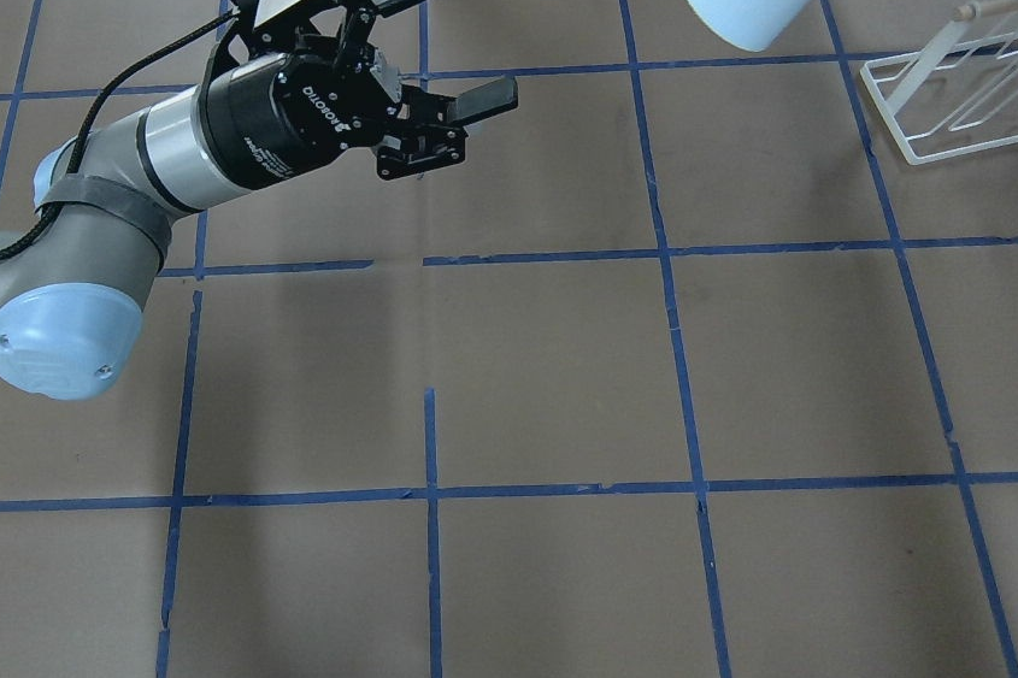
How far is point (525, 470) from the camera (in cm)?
79.1
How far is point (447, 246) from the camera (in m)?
0.895
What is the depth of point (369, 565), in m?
0.762
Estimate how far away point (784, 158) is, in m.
0.909
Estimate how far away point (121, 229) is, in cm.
51.2
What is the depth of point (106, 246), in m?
0.500
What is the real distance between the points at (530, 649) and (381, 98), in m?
0.498
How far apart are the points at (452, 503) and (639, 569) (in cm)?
17.4
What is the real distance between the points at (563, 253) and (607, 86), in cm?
21.8
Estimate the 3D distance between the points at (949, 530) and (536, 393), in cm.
38.0
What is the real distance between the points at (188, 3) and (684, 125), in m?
0.615
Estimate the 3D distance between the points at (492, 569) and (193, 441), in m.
0.310
